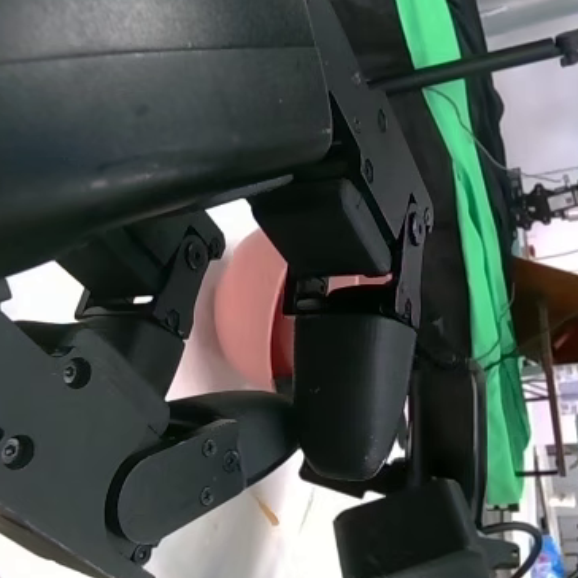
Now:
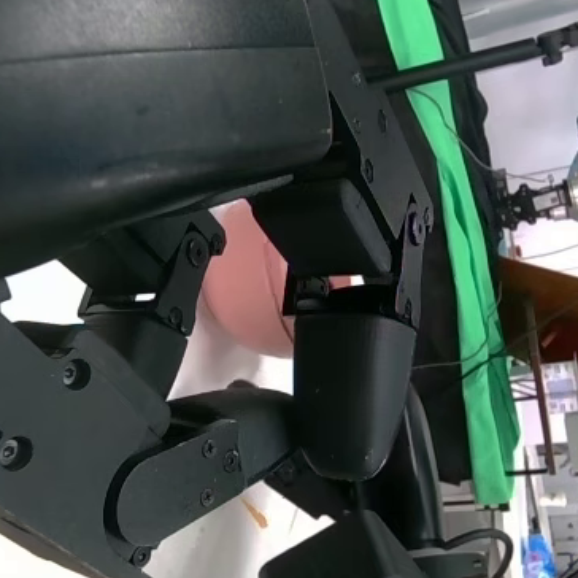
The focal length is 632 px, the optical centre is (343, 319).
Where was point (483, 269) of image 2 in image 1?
[496, 269]
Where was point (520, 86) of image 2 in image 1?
[536, 86]
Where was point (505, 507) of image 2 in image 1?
[515, 507]
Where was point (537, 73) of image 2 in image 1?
[554, 73]
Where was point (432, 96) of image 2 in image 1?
[448, 94]
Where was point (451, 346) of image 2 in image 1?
[464, 346]
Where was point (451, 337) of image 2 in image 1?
[464, 337]
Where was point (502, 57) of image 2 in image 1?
[519, 57]
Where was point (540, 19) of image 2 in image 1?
[559, 18]
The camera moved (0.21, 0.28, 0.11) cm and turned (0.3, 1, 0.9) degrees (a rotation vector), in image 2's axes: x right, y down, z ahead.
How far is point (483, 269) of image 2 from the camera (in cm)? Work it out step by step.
Same point in image 1: (496, 269)
Lens distortion: small
With the camera's turn undone = (496, 269) rotated by (-0.3, -1, -0.9) degrees = (484, 270)
Parallax in x = 484 - 483 = 1 px, too small to triangulate
Depth by eye ~ 112.3 cm
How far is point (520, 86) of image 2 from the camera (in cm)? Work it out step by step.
Same point in image 1: (536, 86)
Lens distortion: small
With the camera's turn undone = (536, 86) rotated by (-0.3, -1, -0.9) degrees = (520, 88)
Parallax in y = 88 - 86 = 2 px, too small to triangulate
Depth by eye ~ 189.0 cm
